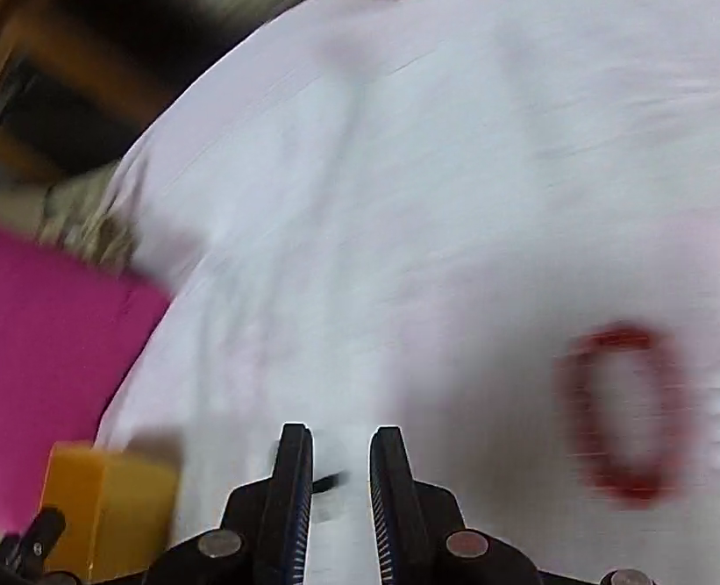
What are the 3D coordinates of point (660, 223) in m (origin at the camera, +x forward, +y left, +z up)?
(0.205, -0.130, 0.030)

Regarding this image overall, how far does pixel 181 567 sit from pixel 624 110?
0.280 m

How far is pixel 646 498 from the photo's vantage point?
162 mm

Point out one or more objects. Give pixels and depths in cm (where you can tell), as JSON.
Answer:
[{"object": "red bracelet", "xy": [623, 413]}, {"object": "orange box", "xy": [110, 510], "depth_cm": 31.8}]

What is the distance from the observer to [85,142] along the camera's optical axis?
0.983 m

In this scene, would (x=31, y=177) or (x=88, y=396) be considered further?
(x=31, y=177)

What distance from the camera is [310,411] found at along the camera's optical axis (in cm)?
32.0

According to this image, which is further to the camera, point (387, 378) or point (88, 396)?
point (88, 396)

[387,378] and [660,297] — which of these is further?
[387,378]

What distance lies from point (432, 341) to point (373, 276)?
77 millimetres

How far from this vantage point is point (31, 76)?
0.824m

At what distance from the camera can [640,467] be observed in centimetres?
16.9

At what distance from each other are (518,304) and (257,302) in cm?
24.0

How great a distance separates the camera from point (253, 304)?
43.0 centimetres

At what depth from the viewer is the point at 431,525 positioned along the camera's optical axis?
0.090m

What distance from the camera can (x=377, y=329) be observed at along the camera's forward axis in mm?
310

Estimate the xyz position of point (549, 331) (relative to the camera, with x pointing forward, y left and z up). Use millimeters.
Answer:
(226, -83, -17)

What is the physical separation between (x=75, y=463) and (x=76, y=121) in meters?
0.745
